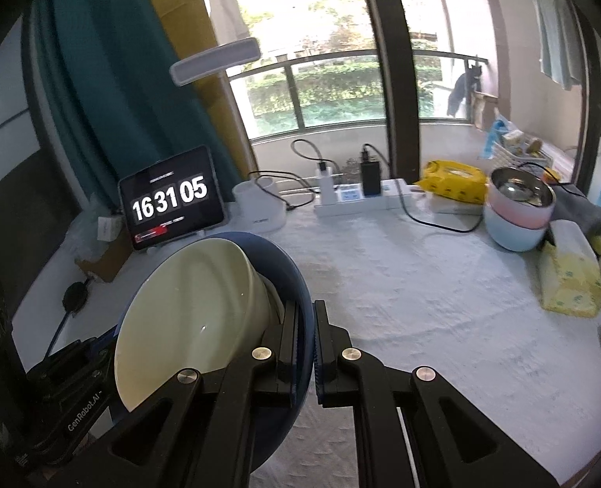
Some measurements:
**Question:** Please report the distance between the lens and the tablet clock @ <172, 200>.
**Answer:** 46.1 centimetres

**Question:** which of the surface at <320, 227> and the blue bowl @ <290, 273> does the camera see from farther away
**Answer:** the surface at <320, 227>

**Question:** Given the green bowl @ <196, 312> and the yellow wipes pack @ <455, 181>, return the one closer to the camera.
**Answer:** the green bowl

